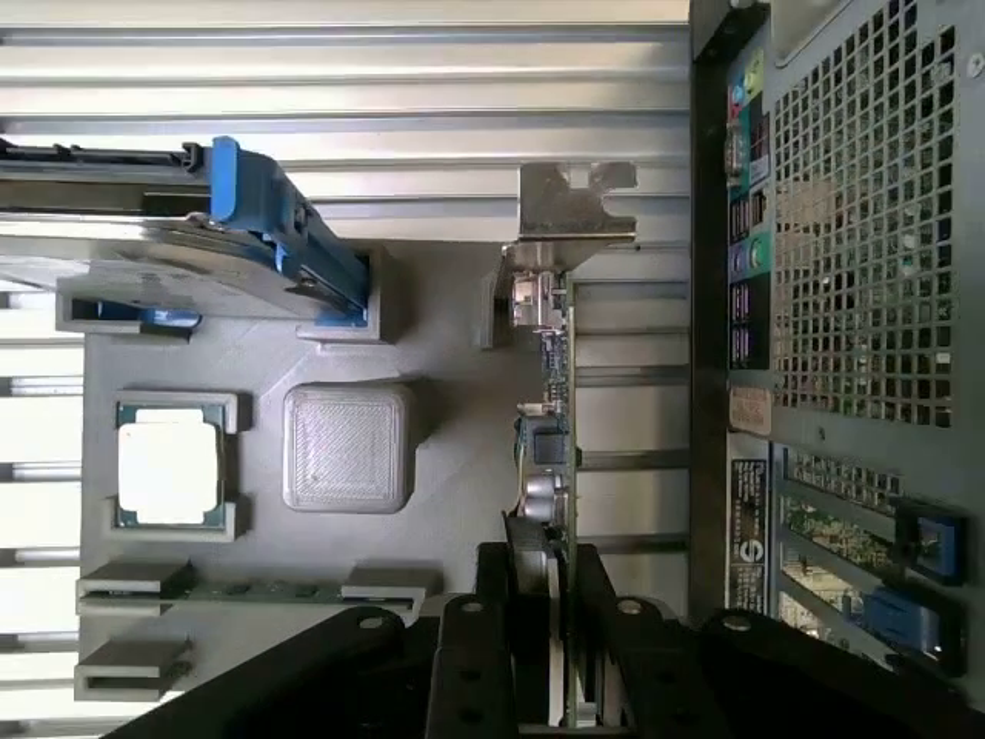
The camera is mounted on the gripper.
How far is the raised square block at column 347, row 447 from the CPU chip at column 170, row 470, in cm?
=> 16.4
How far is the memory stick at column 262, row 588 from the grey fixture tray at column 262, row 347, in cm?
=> 10.7
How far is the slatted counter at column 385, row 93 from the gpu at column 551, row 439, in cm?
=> 20.8
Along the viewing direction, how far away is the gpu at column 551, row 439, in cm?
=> 14.5
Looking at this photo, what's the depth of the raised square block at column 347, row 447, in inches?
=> 5.2
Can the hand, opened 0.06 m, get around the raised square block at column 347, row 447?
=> yes
